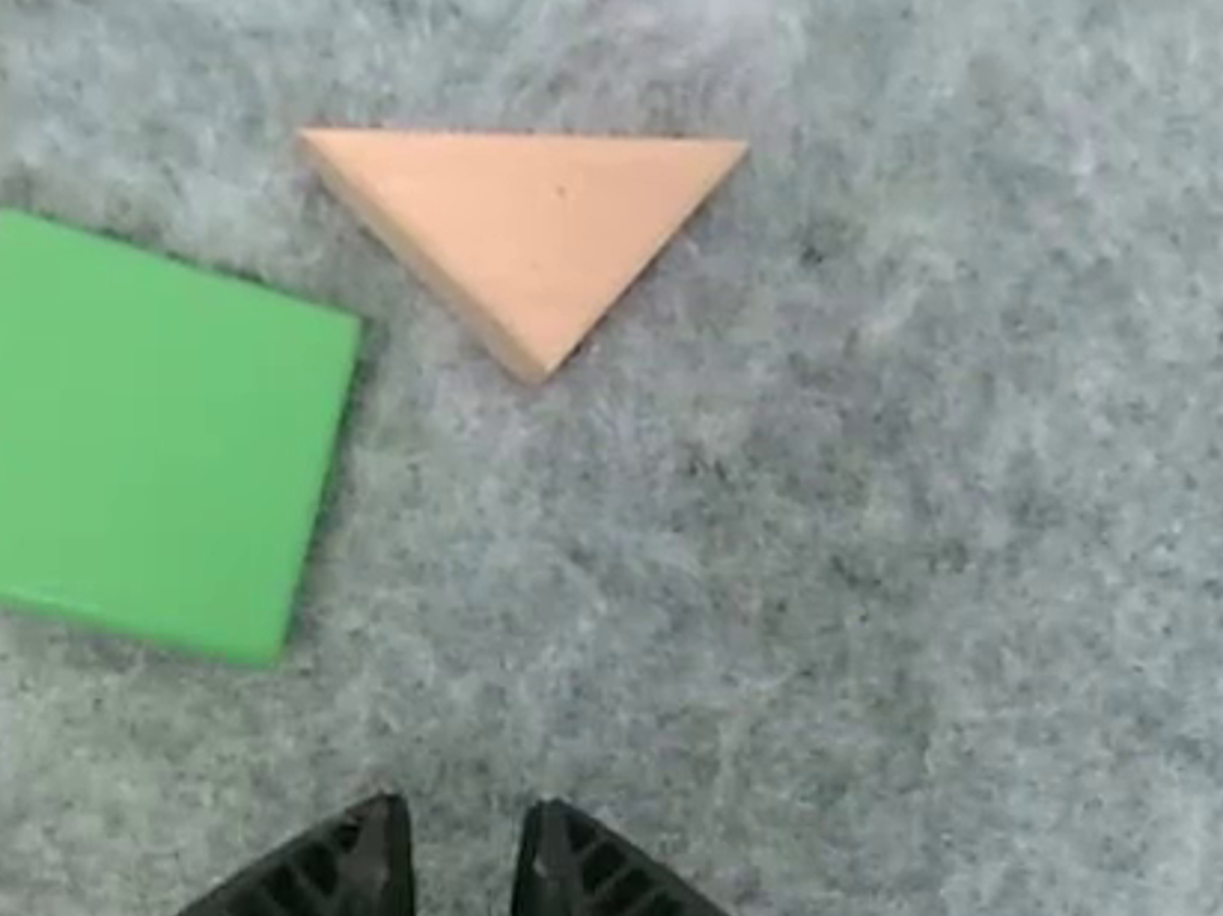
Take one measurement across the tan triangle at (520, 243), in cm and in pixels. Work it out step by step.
Physical size: about 2.3 cm
Edges: (517, 376), (523, 135)
Apparent size = sqrt((523 - 517)^2 + (376 - 135)^2) = 241 px
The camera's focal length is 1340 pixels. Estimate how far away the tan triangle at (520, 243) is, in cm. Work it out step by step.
Distance from the camera = focal length * physical size / apparent size = 1340 * 2.3 / 241 = 12.8 cm
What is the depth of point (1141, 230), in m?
0.161
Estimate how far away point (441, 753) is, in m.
0.134
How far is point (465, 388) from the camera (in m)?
0.137
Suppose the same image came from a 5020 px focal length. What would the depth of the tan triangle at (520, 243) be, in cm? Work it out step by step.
Distance from the camera = focal length * physical size / apparent size = 5020 * 2.3 / 241 = 47.9 cm
